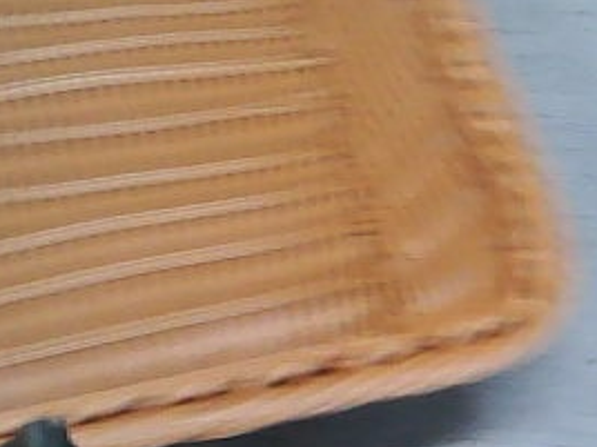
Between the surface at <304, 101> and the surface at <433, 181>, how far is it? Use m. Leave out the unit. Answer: 0.083
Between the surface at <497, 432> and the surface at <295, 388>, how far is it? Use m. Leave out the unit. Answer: 0.091
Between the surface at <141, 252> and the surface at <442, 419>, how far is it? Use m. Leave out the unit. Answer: 0.105
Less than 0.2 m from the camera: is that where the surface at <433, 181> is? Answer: no
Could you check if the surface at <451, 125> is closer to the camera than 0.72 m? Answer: yes
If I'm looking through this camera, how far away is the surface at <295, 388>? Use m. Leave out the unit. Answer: 0.251
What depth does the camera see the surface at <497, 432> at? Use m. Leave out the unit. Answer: 0.316
